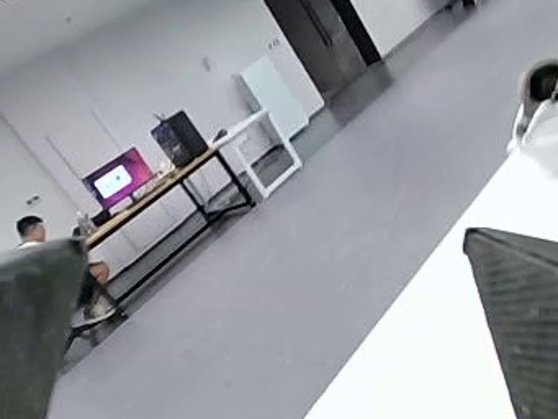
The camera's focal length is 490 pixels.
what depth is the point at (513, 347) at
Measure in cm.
8.7
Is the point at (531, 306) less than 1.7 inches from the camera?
No
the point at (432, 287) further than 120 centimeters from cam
No
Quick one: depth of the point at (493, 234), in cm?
9.1
